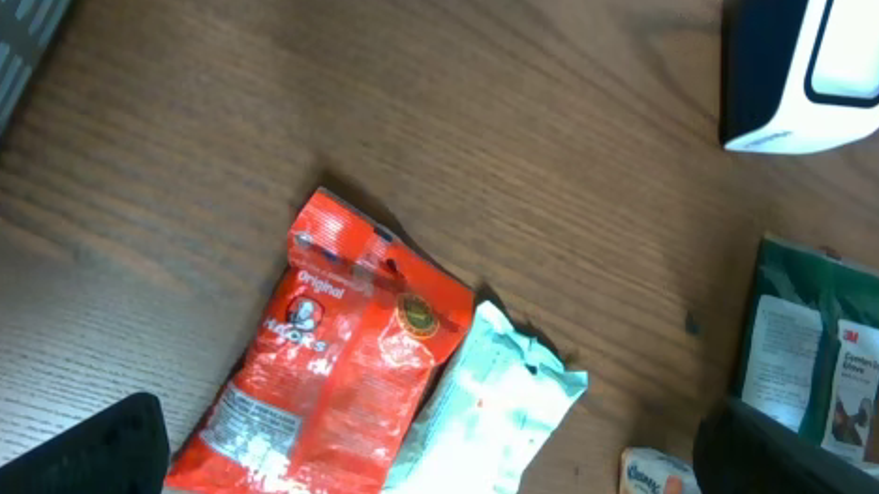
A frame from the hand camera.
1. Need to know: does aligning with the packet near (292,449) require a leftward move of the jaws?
Yes
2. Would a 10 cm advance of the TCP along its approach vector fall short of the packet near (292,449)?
Yes
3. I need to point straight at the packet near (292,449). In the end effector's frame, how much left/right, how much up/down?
6.5 cm to the left; 16.2 cm down
